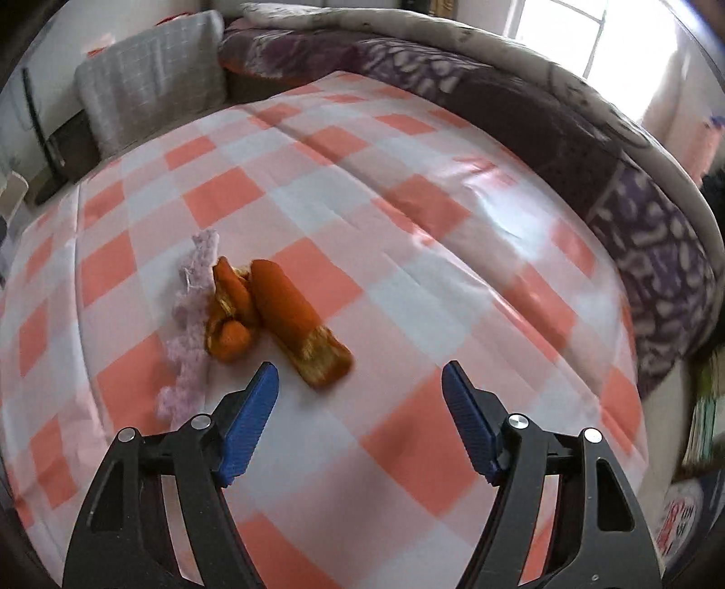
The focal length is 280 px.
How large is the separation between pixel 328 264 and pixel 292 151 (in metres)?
0.14

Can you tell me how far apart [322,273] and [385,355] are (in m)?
0.06

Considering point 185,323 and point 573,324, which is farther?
point 573,324

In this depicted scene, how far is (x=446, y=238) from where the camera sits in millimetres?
189

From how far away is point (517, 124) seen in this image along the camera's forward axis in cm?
29.2

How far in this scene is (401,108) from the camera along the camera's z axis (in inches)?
12.74

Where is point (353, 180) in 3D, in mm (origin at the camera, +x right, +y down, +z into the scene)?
(-8, -95, 214)

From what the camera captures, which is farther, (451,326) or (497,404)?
(451,326)

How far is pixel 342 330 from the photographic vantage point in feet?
0.48

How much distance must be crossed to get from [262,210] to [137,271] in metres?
0.10

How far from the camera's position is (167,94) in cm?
74.0

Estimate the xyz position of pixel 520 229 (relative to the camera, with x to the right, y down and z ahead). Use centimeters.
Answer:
(13.4, -5.7, 20.5)

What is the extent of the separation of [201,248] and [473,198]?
0.694 feet

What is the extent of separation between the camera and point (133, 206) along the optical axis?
0.603 ft

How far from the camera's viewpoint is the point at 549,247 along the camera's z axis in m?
0.20

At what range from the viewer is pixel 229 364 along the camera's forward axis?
12.8 centimetres

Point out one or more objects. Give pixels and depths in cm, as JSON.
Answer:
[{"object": "purple scrap", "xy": [193, 317], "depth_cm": 12.6}]

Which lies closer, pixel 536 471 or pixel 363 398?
pixel 536 471
